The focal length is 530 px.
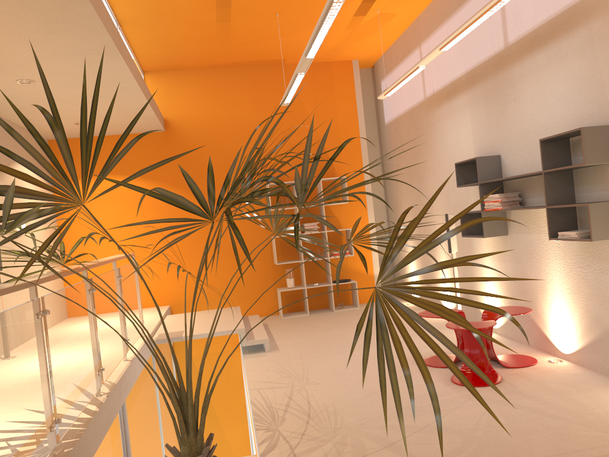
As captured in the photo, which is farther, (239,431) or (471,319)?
(239,431)

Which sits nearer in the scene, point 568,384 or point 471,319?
point 568,384

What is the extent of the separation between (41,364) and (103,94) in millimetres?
3781

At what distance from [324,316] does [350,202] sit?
187 cm

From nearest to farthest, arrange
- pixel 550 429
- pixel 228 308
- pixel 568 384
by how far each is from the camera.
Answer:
pixel 550 429, pixel 568 384, pixel 228 308

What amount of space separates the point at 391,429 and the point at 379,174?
19.6 ft

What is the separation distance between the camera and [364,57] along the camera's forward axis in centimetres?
827

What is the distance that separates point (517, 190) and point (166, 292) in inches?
205

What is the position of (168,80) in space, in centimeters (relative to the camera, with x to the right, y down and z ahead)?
(-205, -222, 790)

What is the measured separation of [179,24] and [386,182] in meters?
4.12

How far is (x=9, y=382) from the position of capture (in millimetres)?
2151

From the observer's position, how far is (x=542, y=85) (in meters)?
4.40

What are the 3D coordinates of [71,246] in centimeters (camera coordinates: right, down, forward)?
(-339, 26, 769)

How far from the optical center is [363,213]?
27.4 feet

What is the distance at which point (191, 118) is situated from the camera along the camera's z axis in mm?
7957

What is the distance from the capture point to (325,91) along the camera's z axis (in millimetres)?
8276

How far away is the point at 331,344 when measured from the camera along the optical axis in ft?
19.3

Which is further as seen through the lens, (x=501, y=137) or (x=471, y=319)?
(x=471, y=319)

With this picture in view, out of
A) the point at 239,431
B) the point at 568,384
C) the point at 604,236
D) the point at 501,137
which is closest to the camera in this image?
the point at 604,236

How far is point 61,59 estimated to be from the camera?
14.5 ft

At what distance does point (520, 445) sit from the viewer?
3.01 m

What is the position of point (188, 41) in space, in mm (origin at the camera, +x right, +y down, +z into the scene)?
(-1500, -2405, 6804)

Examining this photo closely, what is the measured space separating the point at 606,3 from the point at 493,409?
287cm
